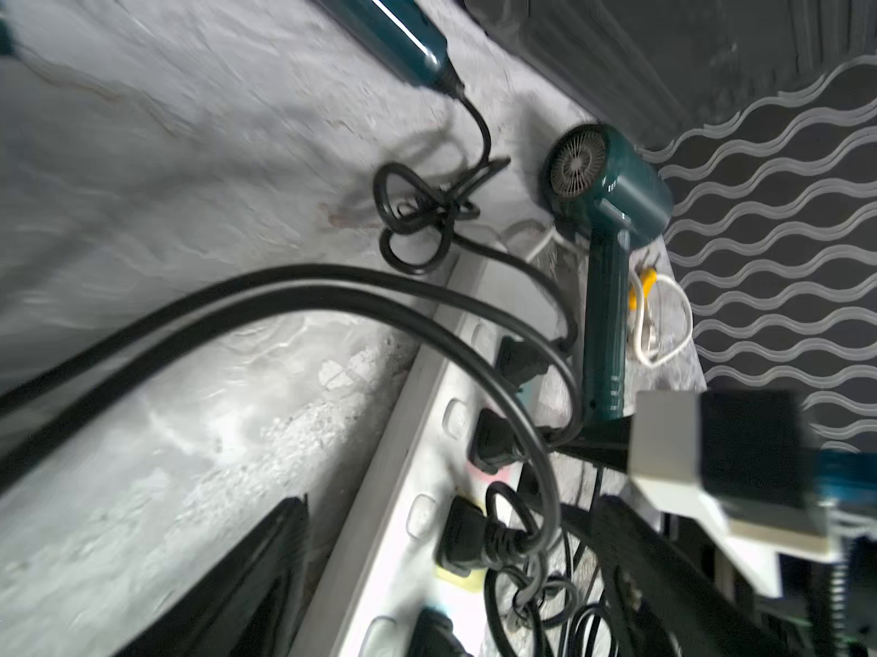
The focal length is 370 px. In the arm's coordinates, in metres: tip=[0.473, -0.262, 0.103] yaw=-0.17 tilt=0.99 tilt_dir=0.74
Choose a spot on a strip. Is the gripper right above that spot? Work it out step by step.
Strip: at (392, 513)
Spot straight below the gripper: (313, 477)
Offset right in the image ≈ 0.022 m
Offset up in the image ≈ -0.012 m
Image right, in the arm's axes = (cos(yaw), sin(yaw)) = (cos(-0.17), sin(-0.17)) = (0.986, -0.169)
Image up, in the arm's axes = (-sin(yaw), cos(yaw)) = (0.169, 0.986)
Move = offset right * image right + offset up * image up = 0.022 * (0.986, -0.169) + (-0.012) * (0.169, 0.986) = (0.020, -0.016) m
Goal = tip + move = (0.473, -0.262) + (0.020, -0.016) = (0.493, -0.278) m
Length of the move = sqrt(0.020^2 + (-0.016)^2) = 0.026 m
Lined up (within 0.02 m)? 0.026 >= 0.02, so no
